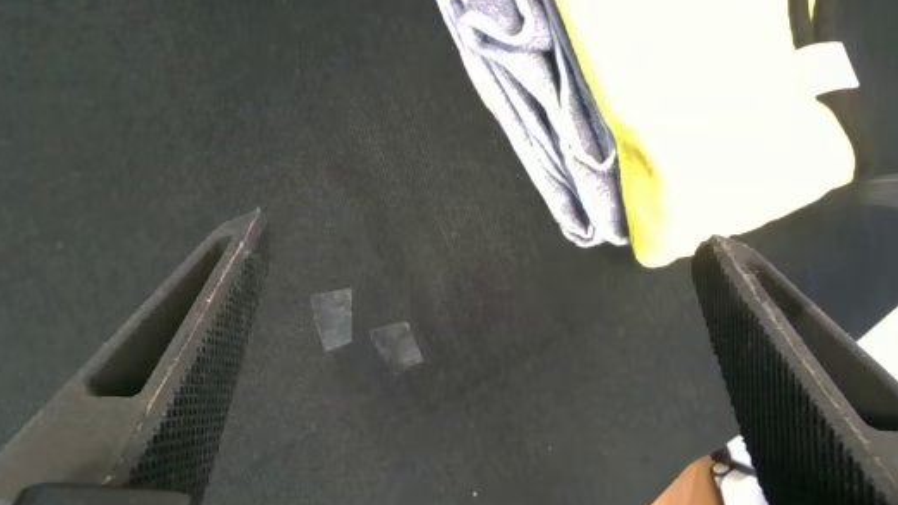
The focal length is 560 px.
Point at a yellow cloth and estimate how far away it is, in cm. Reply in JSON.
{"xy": [733, 143], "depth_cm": 25.0}
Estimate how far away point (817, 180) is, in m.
0.264
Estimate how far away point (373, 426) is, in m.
0.282
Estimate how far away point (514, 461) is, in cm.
31.3
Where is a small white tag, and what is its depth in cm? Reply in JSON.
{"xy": [824, 71], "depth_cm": 26.6}
